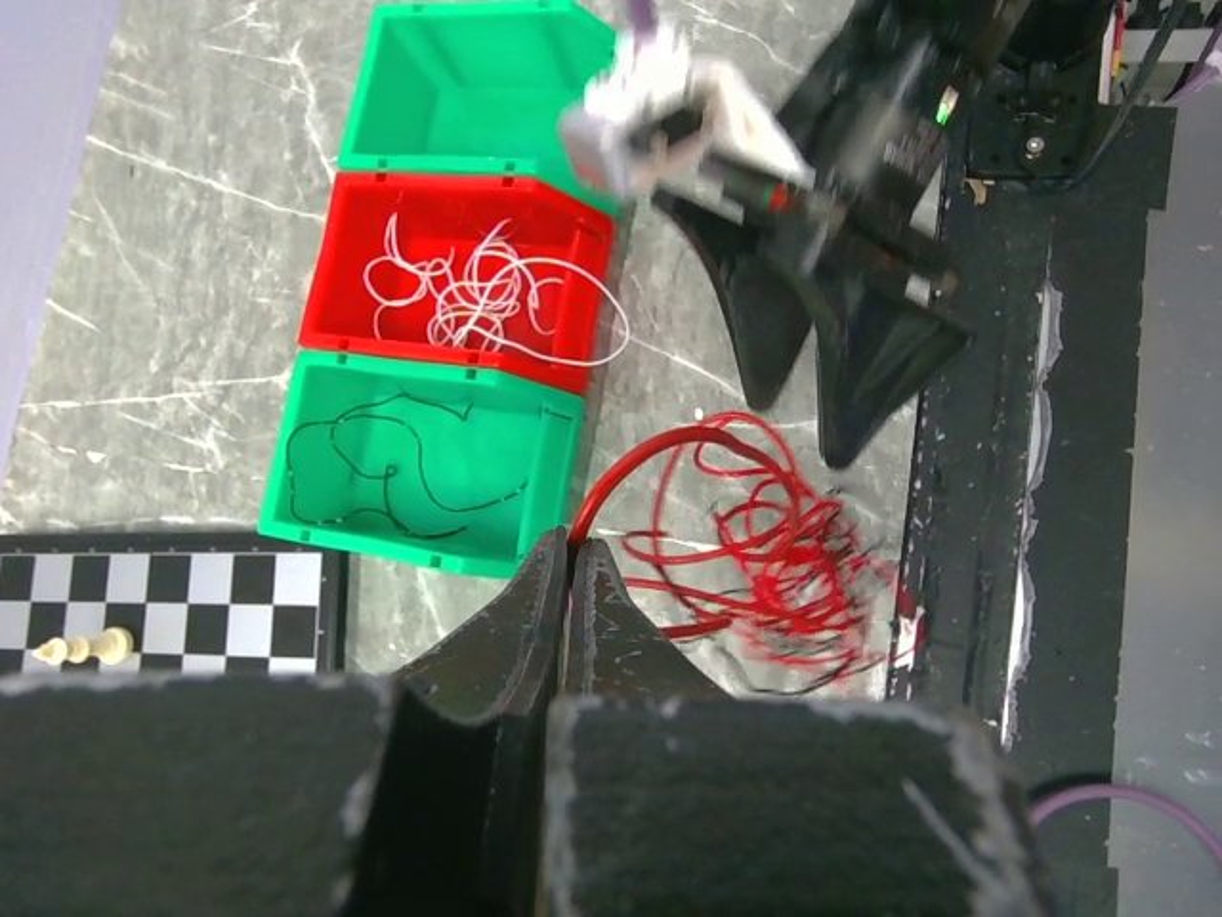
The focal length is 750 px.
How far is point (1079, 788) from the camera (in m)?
0.40
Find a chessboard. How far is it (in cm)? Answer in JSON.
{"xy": [210, 602], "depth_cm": 52.9}
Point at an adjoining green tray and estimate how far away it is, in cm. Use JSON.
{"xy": [417, 463], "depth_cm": 52.7}
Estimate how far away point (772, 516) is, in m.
0.47
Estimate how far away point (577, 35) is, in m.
0.49
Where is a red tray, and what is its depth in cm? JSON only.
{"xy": [447, 211], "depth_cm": 49.8}
